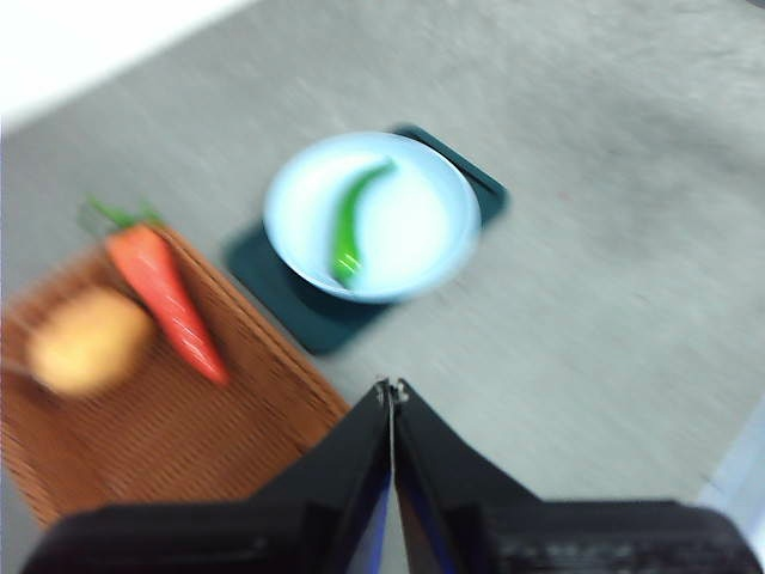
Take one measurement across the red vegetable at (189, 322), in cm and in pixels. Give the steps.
True size ~ 14.7 cm
Endpoints: (124, 230), (227, 375)
Size in the image = sqrt((227 - 124)**2 + (375 - 230)**2) = 178 px
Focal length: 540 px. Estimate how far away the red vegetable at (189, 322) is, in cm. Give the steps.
Distance = focal length * true size / size in the image = 540 * 14.7 / 178 = 44.6 cm
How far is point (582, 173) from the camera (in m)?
0.588
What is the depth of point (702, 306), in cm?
50.0
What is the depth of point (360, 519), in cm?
8.9
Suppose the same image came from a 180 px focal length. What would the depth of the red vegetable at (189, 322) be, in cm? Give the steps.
Distance = focal length * true size / size in the image = 180 * 14.7 / 178 = 14.9 cm
